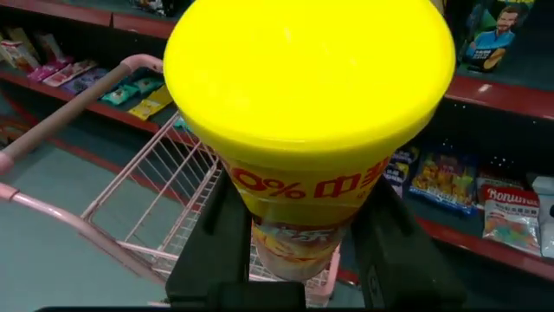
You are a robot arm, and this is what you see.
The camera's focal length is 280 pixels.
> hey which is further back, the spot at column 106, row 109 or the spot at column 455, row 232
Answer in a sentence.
Of the two, the spot at column 106, row 109 and the spot at column 455, row 232, the farther is the spot at column 106, row 109.
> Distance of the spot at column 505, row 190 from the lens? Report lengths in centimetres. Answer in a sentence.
The z-distance from the camera to the spot at column 505, row 190 is 76.8 centimeters.
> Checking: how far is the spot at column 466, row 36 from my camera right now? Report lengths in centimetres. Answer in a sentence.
In this image, the depth of the spot at column 466, row 36 is roughly 52.1 centimeters.
